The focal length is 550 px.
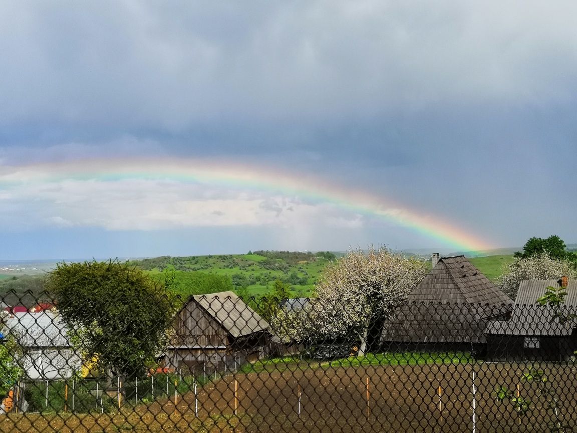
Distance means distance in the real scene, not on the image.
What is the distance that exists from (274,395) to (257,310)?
19.2 meters

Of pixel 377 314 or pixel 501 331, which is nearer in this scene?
pixel 501 331

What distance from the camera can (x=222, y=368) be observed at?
8227 mm

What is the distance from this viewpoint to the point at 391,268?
48.6 m

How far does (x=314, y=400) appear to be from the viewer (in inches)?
867

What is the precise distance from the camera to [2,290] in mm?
4367

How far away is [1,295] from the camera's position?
3709 millimetres

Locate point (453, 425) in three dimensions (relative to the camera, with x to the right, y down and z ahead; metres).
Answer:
(4.16, 5.26, 13.96)

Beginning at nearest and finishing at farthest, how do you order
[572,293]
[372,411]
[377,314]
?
[372,411], [572,293], [377,314]

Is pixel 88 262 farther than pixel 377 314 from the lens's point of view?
No

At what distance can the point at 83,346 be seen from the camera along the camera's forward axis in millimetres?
5012

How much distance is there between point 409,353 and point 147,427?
2.82m

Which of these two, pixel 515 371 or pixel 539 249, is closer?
pixel 515 371

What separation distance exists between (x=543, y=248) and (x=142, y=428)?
230ft

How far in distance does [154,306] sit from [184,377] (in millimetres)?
3106

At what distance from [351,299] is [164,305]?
4094 centimetres

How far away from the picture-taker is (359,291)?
46031 millimetres

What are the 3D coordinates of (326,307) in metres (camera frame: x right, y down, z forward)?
(0.35, 0.85, 5.12)

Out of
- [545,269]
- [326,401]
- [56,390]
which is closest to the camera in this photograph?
[56,390]

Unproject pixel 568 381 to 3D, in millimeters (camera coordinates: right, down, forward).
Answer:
(8791, 5187, 17406)

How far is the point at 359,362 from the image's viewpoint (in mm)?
7113

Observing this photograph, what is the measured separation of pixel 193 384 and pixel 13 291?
297 centimetres

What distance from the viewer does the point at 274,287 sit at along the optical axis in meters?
66.5
